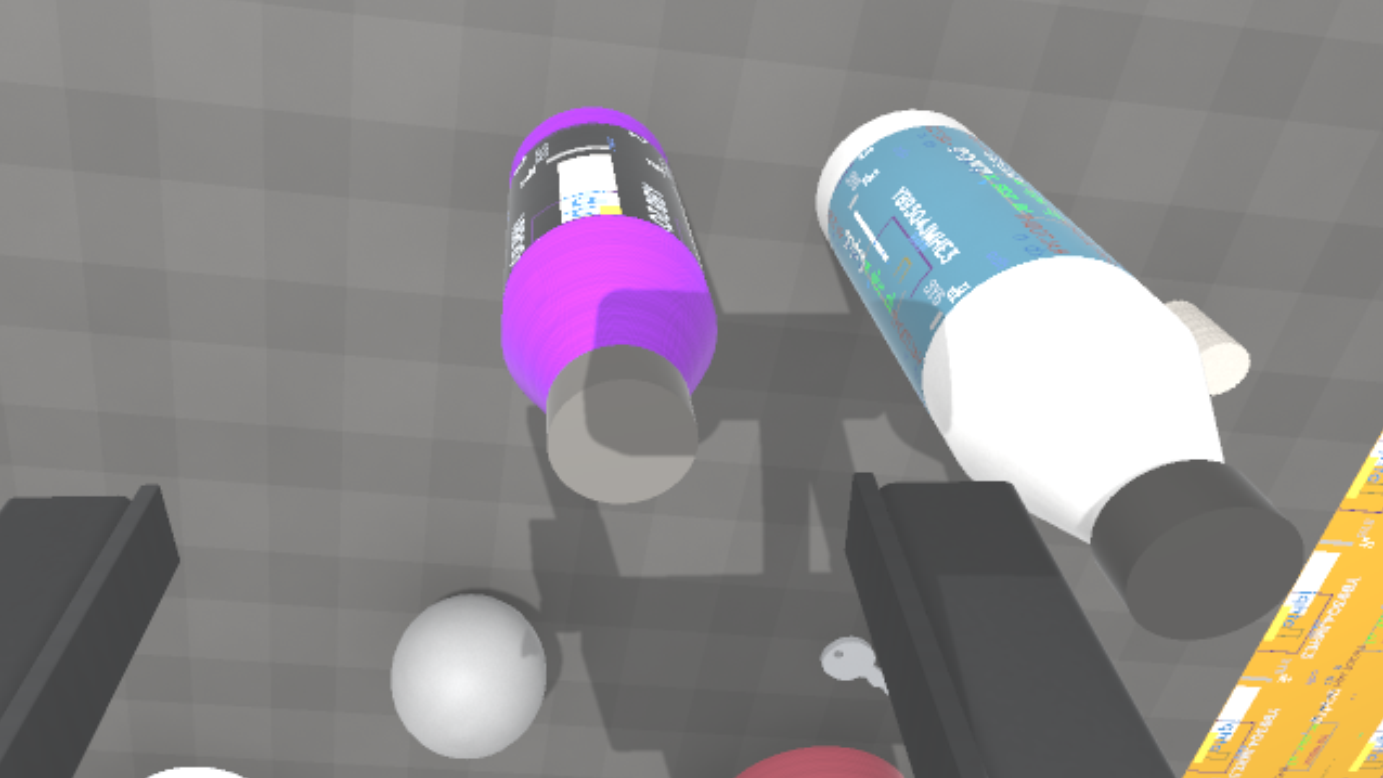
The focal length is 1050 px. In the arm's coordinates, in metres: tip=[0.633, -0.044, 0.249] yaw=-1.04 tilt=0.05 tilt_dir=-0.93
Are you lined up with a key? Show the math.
Key: at (852, 662)
Where the gripper would land: (524, 2)
Offset right in the image ≈ 0.118 m
Offset up in the image ≈ -0.269 m
Image right, in the arm's axes = (cos(yaw), sin(yaw)) = (cos(-1.04), sin(-1.04)) = (0.506, -0.862)
Image up, in the arm's axes = (-sin(yaw), cos(yaw)) = (0.862, 0.506)
Move = offset right × image right + offset up × image up = 0.118 × (0.506, -0.862) + (-0.269) × (0.862, 0.506) = (-0.172, -0.238) m
Goal = tip + move = (0.633, -0.044) + (-0.172, -0.238) = (0.461, -0.282) m
Distance to move = √((-0.172)² + (-0.238)²) = 0.294 m
Lined up (within 0.02 m)? 0.294 ≥ 0.02, so no
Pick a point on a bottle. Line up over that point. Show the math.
Bottle: at (605, 304)
Where the gripper would land: (524, 2)
Offset right in the image ≈ 0.016 m
Offset up in the image ≈ -0.040 m
Image right, in the arm's axes = (cos(yaw), sin(yaw)) = (cos(-1.04), sin(-1.04)) = (0.506, -0.862)
Image up, in the arm's axes = (-sin(yaw), cos(yaw)) = (0.862, 0.506)
Move = offset right × image right + offset up × image up = 0.016 × (0.506, -0.862) + (-0.040) × (0.862, 0.506) = (-0.026, -0.034) m
Goal = tip + move = (0.633, -0.044) + (-0.026, -0.034) = (0.607, -0.078) m
Distance to move = √((-0.026)² + (-0.034)²) = 0.043 m
Lined up already (within 0.02 m)? 0.043 ≥ 0.02, so no
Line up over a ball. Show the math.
Ball: at (469, 677)
Where the gripper would land: (524, 2)
Offset right in the image ≈ -0.031 m
Offset up in the image ≈ -0.216 m
Image right, in the arm's axes = (cos(yaw), sin(yaw)) = (cos(-1.04), sin(-1.04)) = (0.506, -0.862)
Image up, in the arm's axes = (-sin(yaw), cos(yaw)) = (0.862, 0.506)
Move = offset right × image right + offset up × image up = -0.031 × (0.506, -0.862) + (-0.216) × (0.862, 0.506) = (-0.202, -0.083) m
Goal = tip + move = (0.633, -0.044) + (-0.202, -0.083) = (0.431, -0.127) m
Distance to move = √((-0.202)² + (-0.083)²) = 0.218 m
Lined up already (within 0.02 m)? 0.218 ≥ 0.02, so no
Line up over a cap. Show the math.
Cap: at (1215, 347)
Where the gripper would land: (524, 2)
Offset right in the image ≈ 0.211 m
Offset up in the image ≈ -0.110 m
Image right, in the arm's axes = (cos(yaw), sin(yaw)) = (cos(-1.04), sin(-1.04)) = (0.506, -0.862)
Image up, in the arm's axes = (-sin(yaw), cos(yaw)) = (0.862, 0.506)
Move = offset right × image right + offset up × image up = 0.211 × (0.506, -0.862) + (-0.110) × (0.862, 0.506) = (0.012, -0.238) m
Goal = tip + move = (0.633, -0.044) + (0.012, -0.238) = (0.645, -0.282) m
Distance to move = √(0.012² + (-0.238)²) = 0.238 m
Lined up already (within 0.02 m)? 0.238 ≥ 0.02, so no
